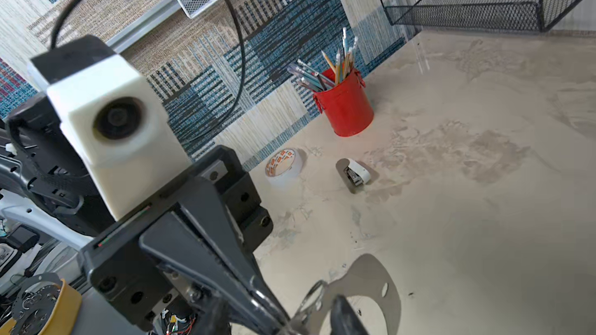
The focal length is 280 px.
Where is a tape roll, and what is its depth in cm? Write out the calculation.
Location: (282, 168)
Opposite edges: (267, 177), (300, 155)
Apparent size = √((300 − 267)² + (177 − 155)²) = 40 px
True size ≈ 8.5 cm
Distance = focal length × true size ÷ apparent size = 280 × 8.5 ÷ 40 = 59.5 cm
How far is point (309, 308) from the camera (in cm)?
11.5
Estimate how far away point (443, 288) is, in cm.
31.4
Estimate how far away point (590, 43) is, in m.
0.428
